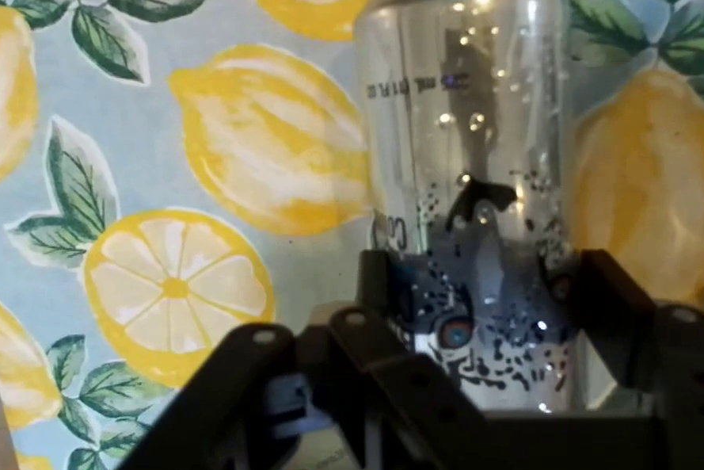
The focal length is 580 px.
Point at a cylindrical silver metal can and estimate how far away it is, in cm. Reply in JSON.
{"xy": [459, 36], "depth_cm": 14.0}
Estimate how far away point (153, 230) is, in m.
0.22
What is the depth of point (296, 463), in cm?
18.6
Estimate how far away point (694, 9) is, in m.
0.17
